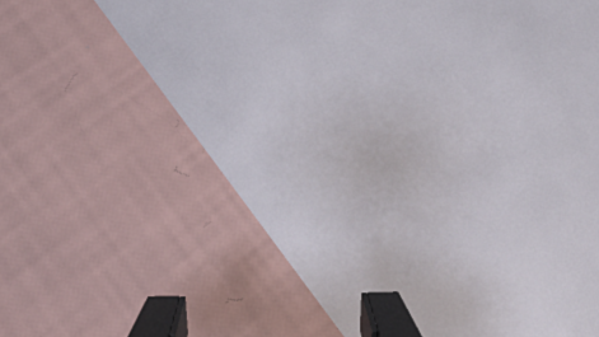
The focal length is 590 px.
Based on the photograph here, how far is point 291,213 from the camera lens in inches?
9.65

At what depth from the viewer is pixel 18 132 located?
0.236 m

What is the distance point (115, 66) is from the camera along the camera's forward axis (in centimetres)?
24.5

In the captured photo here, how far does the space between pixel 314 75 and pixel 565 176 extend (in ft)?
0.393

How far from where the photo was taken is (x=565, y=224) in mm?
259

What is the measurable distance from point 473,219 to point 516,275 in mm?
30

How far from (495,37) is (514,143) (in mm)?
49

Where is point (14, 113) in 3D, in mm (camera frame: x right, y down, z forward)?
(-117, -22, 237)

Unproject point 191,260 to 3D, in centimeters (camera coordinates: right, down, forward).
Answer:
(-4.4, 3.7, 23.7)

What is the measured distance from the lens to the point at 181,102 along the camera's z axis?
24.7 cm

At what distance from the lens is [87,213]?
9.23 inches

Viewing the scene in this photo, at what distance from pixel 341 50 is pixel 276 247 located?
9.1cm

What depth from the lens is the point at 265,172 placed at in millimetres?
246

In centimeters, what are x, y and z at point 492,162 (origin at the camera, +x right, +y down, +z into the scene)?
(8.5, -0.3, 26.0)

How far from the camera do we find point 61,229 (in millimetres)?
232

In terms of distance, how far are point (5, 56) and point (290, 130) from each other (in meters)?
0.122

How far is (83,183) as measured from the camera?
23.6 cm
